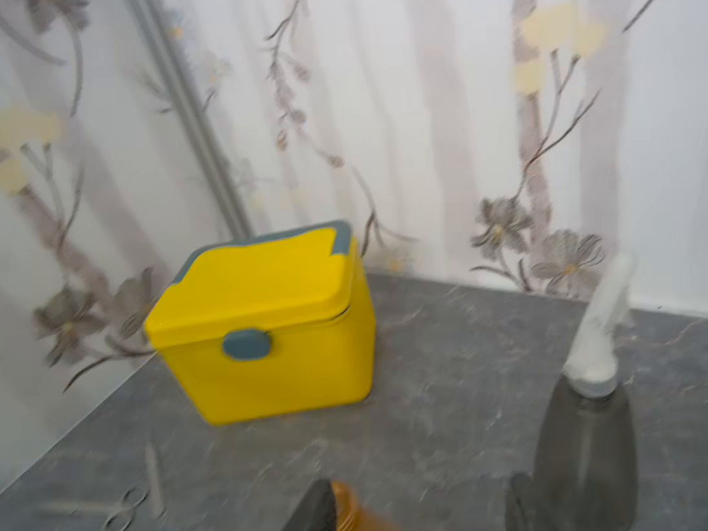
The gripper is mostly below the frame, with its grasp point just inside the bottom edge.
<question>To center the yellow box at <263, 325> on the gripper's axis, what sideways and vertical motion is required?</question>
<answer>Left by 0.153 meters, down by 0.167 meters.</answer>
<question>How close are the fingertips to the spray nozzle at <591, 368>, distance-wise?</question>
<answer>Roughly 0.226 meters.</answer>
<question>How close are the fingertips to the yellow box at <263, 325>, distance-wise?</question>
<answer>Roughly 0.379 meters.</answer>
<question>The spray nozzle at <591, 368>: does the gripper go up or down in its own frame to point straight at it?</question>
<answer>Down.</answer>
